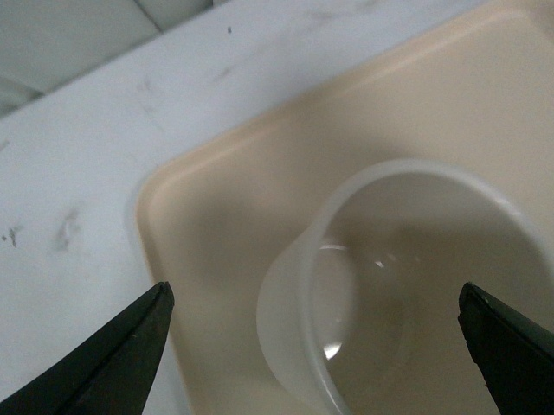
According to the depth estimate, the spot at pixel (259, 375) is 18.8 cm from the camera.
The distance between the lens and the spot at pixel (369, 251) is 19.7 cm.
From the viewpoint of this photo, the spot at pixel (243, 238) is 21.5 cm away.
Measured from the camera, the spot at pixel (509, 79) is 22.4 cm away.
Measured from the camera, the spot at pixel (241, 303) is 20.2 cm away.
